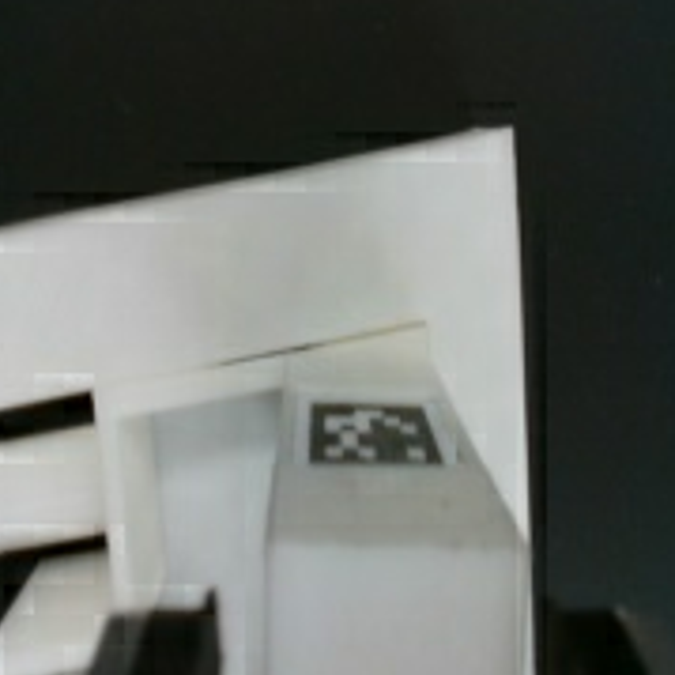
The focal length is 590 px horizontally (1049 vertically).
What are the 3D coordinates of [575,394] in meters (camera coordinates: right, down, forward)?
(0.063, 0.008, 0.158)

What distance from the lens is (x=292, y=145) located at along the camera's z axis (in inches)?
5.87

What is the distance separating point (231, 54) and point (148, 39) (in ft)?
0.066

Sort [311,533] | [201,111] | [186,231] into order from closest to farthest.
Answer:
[311,533], [186,231], [201,111]

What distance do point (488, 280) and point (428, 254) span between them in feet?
0.043

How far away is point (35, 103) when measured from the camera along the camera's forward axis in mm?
146

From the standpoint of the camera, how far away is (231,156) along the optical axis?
149 millimetres

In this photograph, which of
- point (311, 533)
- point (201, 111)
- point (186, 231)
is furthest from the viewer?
point (201, 111)

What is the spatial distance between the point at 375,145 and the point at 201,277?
1.98 inches

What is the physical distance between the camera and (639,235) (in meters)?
0.154

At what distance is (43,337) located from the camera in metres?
0.123

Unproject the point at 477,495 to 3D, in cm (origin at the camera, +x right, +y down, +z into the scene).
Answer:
(1.6, 1.0, 6.9)

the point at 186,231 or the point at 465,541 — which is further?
the point at 186,231

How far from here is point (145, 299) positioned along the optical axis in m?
0.123

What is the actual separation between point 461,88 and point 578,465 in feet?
0.214

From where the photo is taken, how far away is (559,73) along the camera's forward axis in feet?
0.489

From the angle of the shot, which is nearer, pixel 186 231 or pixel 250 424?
pixel 186 231

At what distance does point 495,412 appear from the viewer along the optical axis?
5.02 inches

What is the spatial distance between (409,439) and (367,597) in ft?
0.059

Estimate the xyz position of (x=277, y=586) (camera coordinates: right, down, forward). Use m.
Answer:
(-0.007, 0.016, 0.067)

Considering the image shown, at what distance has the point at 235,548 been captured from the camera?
15.8 centimetres

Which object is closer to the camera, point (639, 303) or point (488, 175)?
point (488, 175)
